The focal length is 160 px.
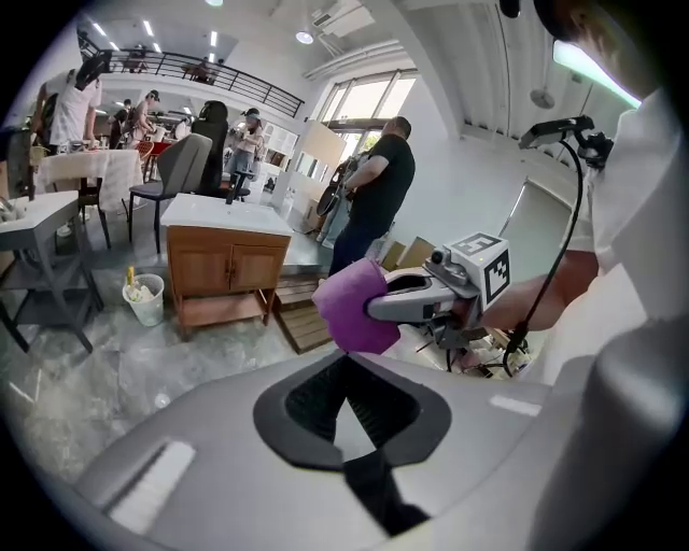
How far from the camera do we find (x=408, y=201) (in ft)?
8.449

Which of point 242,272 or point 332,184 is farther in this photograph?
point 332,184

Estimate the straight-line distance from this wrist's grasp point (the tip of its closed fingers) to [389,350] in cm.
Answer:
177.5

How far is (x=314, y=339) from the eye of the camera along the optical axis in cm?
123.2

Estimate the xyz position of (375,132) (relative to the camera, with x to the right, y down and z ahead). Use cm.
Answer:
(72.0, -339.4, 317.6)

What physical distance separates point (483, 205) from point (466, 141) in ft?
3.629

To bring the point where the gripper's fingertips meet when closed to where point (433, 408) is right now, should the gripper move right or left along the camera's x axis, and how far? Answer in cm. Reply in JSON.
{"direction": "right", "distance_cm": 2.6}

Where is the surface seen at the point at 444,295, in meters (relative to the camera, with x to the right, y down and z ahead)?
(0.113, 0.026, 0.168)

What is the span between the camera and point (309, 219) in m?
3.198

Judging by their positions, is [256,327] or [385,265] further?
[385,265]

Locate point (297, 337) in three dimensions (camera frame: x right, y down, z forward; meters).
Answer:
(-0.367, 0.496, 1.175)

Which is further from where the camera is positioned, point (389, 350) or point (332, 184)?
point (332, 184)

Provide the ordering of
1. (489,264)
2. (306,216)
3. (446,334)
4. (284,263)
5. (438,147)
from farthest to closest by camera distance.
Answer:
(306,216), (438,147), (284,263), (446,334), (489,264)

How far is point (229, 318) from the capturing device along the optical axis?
38.42 inches

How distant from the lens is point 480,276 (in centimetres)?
14.8

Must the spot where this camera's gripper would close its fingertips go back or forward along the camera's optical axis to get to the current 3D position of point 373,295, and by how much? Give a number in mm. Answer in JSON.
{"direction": "forward", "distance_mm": 73}

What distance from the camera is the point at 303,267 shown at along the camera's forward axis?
1.708m

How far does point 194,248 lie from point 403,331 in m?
2.243

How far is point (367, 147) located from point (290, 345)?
4.352 meters

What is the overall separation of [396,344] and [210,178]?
2.518 metres

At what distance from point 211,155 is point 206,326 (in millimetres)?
1366

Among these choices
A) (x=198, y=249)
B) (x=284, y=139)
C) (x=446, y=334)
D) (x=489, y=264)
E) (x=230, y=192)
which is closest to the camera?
(x=489, y=264)

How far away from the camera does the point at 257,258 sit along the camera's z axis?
2.760 ft

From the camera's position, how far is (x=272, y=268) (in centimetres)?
95.2

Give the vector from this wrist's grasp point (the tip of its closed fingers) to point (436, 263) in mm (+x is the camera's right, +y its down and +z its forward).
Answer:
(118, -67, 97)

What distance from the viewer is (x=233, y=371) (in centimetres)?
81.9

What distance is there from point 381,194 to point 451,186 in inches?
73.93
